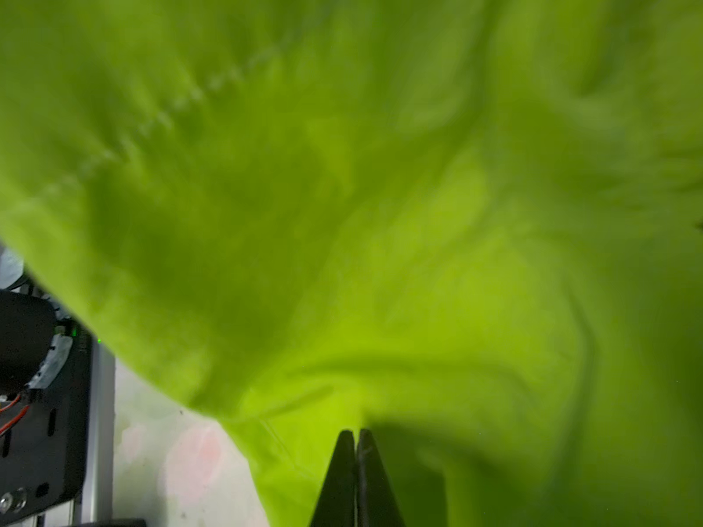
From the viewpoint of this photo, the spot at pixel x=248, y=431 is 0.138 m away.
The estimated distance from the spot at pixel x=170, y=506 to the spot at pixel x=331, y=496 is 0.144 m.
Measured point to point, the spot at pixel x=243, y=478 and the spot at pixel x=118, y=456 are 0.087 m apart.
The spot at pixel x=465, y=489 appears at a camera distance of 0.103 m.
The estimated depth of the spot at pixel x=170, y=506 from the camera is 0.152 m.
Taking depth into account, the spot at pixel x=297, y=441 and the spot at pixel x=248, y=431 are 0.026 m apart.
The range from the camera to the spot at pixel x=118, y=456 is 0.171 m.
